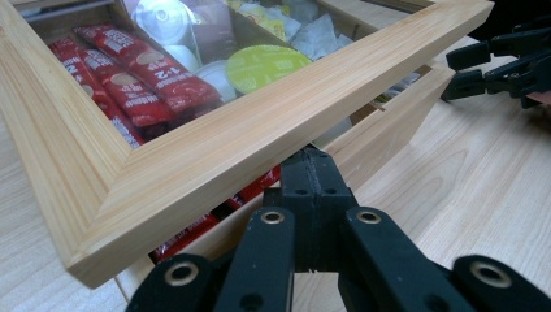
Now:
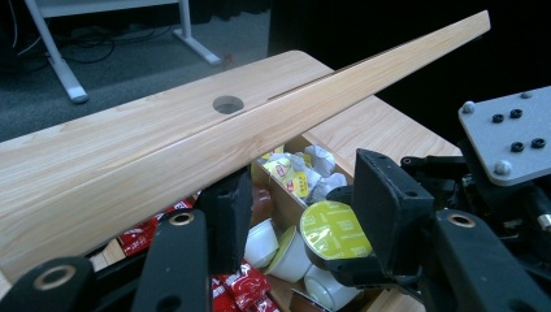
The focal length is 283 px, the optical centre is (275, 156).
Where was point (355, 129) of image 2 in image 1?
hidden
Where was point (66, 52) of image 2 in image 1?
hidden
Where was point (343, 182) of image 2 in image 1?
[329, 25]
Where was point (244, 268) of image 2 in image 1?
[186, 76]
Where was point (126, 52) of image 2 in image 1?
hidden
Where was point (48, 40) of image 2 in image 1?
out of view
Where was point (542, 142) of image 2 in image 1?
out of view
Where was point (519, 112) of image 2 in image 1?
out of view
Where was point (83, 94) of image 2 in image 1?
hidden
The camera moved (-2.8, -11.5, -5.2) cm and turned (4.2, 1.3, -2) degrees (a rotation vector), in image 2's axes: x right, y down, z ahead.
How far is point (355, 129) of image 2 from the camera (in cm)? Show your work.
Same point in image 1: hidden, so can't triangulate
Estimated depth ~ 46.0 cm
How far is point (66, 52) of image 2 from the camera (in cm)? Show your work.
Same point in image 1: hidden, so can't triangulate
Estimated depth ~ 164.3 cm
